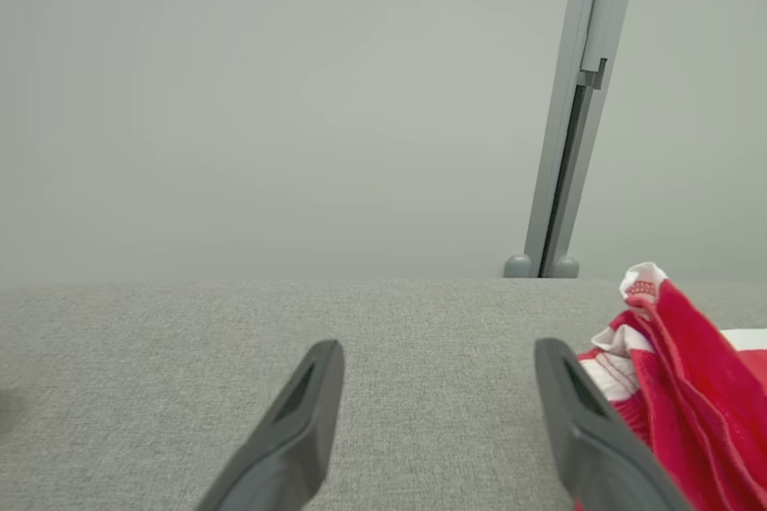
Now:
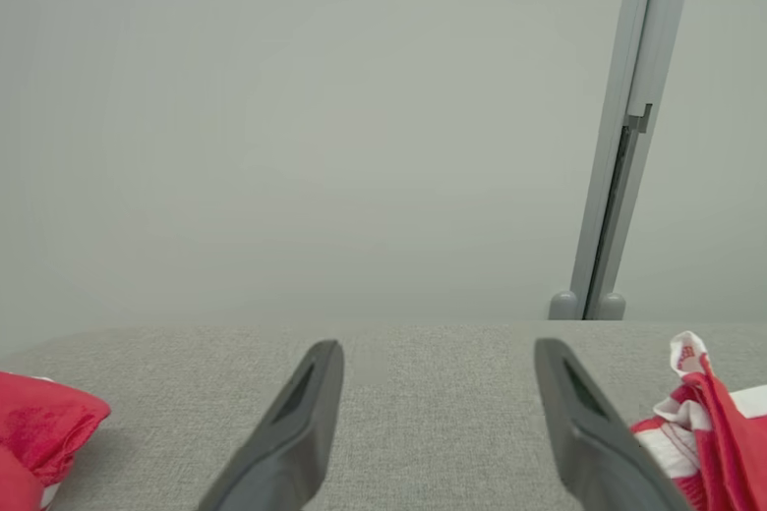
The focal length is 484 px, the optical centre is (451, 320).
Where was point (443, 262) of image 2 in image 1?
[394, 223]
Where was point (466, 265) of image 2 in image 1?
[418, 226]
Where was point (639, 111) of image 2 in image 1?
[593, 66]
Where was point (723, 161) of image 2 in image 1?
[677, 121]
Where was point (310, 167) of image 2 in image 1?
[248, 118]
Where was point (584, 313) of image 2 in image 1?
[539, 277]
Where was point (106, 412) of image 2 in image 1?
out of view
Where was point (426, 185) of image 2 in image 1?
[373, 139]
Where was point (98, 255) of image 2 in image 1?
[18, 213]
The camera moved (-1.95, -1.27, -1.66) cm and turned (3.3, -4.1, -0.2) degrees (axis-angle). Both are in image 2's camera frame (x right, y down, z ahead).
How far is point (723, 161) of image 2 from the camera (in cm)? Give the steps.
In image 1: (677, 121)
Lens distortion: small
Without the rotation = (677, 121) rotated by (-3.3, 4.1, 0.2) degrees = (716, 147)
Disparity in y = 147 - 161 = -14 px
Pixels from centre = 147 - 320 = -173 px
Depth = (focal length × move down - pixels from centre × move ahead) / disparity = (484 × (-1.27) - (-173) × (-1.66)) / (-14) = (-614.68 - 287.18) / (-14) = -901.86 / (-14) = 64.4 cm
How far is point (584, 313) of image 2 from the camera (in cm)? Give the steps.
In image 1: (539, 277)
Lens distortion: small
Without the rotation = (539, 277) rotated by (-3.3, 4.1, 0.2) degrees = (575, 305)
Disparity in x = 575 - 584 = -9 px, too small to triangulate
Estimated depth ≈ 76.4 cm
